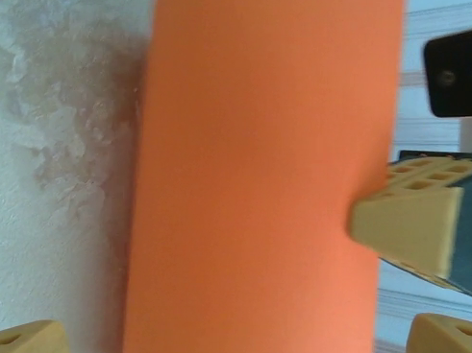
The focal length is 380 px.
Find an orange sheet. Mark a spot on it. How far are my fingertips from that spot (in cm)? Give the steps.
Where the fingertips would meet: at (233, 332), depth ~ 9.4 cm
Orange sheet: at (271, 100), depth ~ 13.8 cm
Forward = object depth - fingertip depth = 13.8 - 9.4 = 4.4 cm
Right of the fingertips ~ 1.4 cm
Down from the fingertips ~ -7.0 cm
Distance = sqrt(forward**2 + right**2 + down**2) = sqrt(4.4**2 + 1.4**2 + (-7.0)**2) = 8.4 cm
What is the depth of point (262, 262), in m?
0.143
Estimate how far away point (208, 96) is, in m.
0.142
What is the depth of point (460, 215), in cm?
13.8
